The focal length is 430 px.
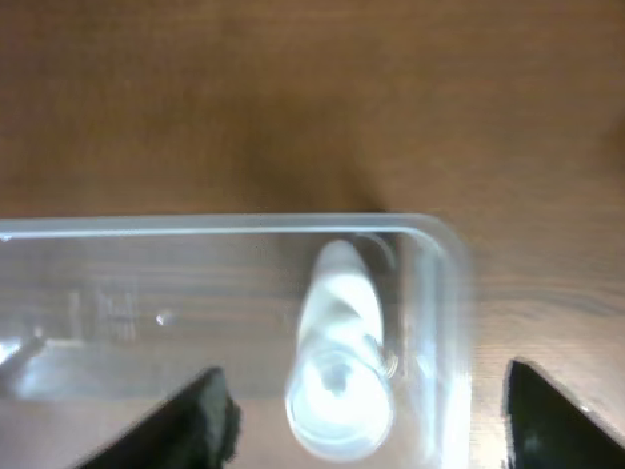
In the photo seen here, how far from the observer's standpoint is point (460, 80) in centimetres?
24.4

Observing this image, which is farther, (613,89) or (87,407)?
(87,407)

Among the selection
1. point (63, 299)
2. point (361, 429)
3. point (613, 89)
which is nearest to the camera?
point (361, 429)

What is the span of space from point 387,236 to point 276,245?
0.221ft

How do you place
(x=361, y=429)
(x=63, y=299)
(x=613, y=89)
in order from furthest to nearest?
(x=63, y=299), (x=613, y=89), (x=361, y=429)

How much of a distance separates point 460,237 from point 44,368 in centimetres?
27.7

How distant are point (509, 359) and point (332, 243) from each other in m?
0.133

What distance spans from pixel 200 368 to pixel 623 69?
31.2 cm

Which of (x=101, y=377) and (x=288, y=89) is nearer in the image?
(x=288, y=89)

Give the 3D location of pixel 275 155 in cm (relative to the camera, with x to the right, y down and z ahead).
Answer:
(-2.1, -4.7, 26.0)

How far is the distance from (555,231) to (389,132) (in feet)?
0.382

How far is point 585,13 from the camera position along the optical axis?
0.232 metres

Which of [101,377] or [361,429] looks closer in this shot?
[361,429]

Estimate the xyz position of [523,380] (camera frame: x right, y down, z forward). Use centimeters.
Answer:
(4.3, 3.0, 8.5)

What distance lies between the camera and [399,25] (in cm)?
24.3

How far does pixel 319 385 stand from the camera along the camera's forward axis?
14.5 cm

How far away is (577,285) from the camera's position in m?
0.252

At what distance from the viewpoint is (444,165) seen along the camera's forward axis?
251mm

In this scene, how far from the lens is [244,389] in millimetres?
281

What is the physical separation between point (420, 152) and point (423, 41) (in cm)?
6.3

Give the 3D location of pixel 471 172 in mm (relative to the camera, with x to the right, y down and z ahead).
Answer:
(94, -37, 250)

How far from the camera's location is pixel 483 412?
0.268m

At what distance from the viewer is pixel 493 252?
0.834 feet
